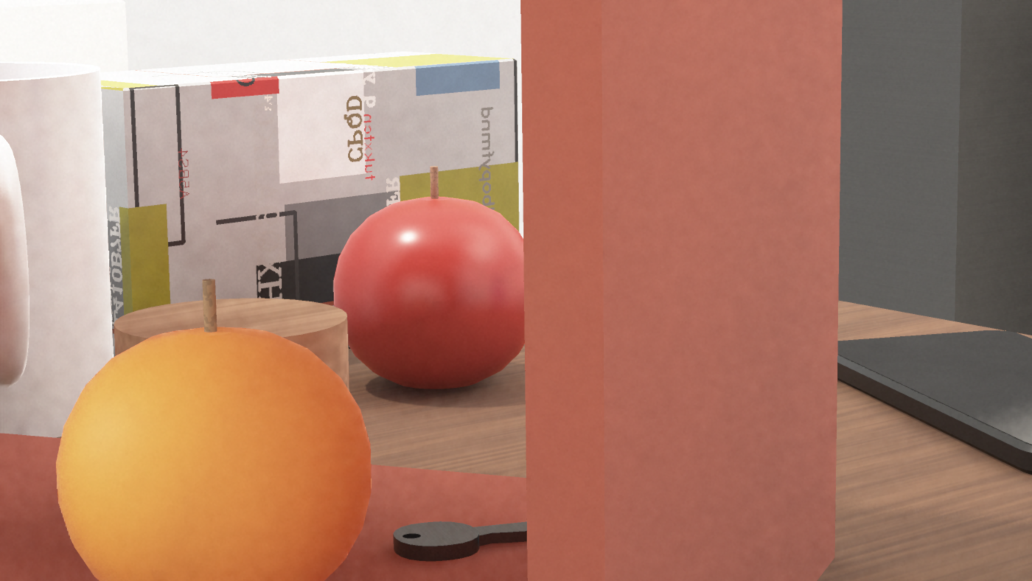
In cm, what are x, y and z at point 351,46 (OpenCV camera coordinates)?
(-29.3, -43.5, 385.0)

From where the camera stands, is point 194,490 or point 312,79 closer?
point 194,490

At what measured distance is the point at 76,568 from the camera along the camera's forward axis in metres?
0.46

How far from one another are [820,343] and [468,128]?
1.039ft

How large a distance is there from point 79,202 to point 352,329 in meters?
0.09

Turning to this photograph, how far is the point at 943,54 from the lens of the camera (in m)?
2.29

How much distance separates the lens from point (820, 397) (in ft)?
1.57

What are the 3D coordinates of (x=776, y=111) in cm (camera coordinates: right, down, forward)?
(5.2, -3.6, 42.9)

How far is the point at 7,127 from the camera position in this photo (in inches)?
23.87

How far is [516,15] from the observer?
418.6 centimetres

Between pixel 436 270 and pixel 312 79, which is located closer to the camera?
pixel 436 270

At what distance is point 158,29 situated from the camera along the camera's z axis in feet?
11.50

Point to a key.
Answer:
(452,539)

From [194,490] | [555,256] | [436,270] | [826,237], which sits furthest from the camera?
[436,270]

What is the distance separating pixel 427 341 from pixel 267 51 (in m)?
3.09

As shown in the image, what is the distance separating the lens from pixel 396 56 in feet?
2.64

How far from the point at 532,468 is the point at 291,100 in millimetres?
398

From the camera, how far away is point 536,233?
1.094 ft
